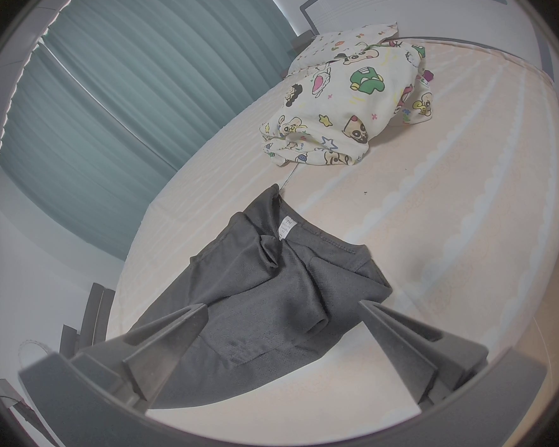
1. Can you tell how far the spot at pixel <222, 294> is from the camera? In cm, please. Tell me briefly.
About 19.0cm from the camera.
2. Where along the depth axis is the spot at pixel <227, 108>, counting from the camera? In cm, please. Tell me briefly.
The depth is 125.2cm.
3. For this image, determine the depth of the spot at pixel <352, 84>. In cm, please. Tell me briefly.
I'd estimate 15.9cm.
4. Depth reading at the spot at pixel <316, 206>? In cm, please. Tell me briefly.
Roughly 20.4cm from the viewpoint.
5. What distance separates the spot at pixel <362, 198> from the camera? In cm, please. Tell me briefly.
Approximately 17.4cm.
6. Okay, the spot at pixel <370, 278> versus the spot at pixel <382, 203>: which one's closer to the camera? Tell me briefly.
The spot at pixel <370, 278> is closer.
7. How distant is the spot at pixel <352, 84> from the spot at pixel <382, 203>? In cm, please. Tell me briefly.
15.6cm or so.
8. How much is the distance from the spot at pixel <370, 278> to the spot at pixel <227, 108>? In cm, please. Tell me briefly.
Roughly 165.2cm.
